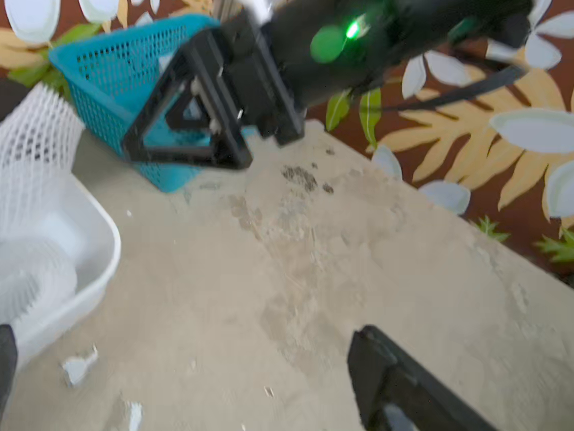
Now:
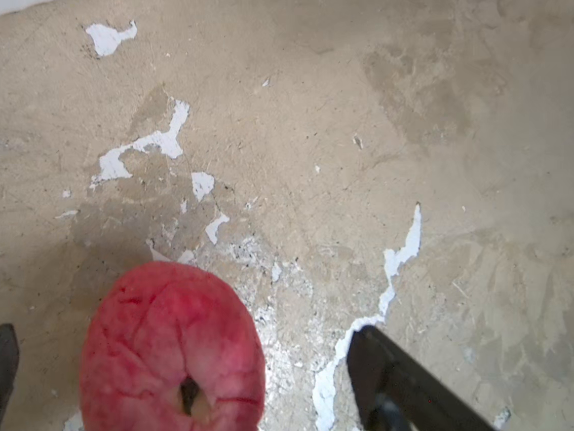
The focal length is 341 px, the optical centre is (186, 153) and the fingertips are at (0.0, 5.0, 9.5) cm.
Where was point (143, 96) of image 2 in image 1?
[107, 409]
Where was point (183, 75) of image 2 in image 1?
[134, 379]
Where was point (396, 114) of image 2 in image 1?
[292, 355]
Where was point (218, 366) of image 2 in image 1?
out of view
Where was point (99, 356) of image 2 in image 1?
out of view
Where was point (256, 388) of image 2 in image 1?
out of view
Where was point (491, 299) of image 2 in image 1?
out of view
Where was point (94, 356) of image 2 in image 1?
out of view
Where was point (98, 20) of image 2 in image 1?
[70, 354]
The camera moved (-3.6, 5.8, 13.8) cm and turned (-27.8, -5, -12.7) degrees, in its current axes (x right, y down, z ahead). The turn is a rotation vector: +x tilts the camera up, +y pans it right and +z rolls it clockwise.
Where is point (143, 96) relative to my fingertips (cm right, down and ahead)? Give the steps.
In image 1: (107, 409)
Lens distortion: small, but non-square pixels can throw off triangulation
Depth by eye ≈ 19.5 cm
Right of the camera ≈ -2.5 cm
Down from the camera ≈ -3.1 cm
From the fingertips = (right, down, depth) - fingertips = (-2.5, -3.1, 19.5) - (0.0, 5.0, 9.5) = (-2.5, -8.1, 10.0) cm
Between the fingers? no
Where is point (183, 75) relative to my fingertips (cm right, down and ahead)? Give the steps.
In image 1: (134, 379)
Lens distortion: small, but non-square pixels can throw off triangulation
Depth by eye ≈ 20.6 cm
Right of the camera ≈ -0.2 cm
Down from the camera ≈ -4.4 cm
From the fingertips = (right, down, depth) - fingertips = (-0.2, -4.4, 20.6) - (0.0, 5.0, 9.5) = (-0.2, -9.4, 11.1) cm
Between the fingers? no
